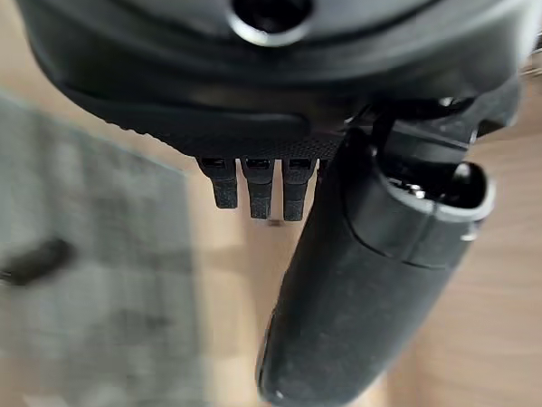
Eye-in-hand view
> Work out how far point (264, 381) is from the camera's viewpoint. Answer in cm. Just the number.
9.4
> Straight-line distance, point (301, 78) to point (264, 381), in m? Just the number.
0.094
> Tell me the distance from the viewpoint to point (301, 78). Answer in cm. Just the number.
4.9
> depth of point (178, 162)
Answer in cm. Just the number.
70.9
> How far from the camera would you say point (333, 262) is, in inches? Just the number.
2.6
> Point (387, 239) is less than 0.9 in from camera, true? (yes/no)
no
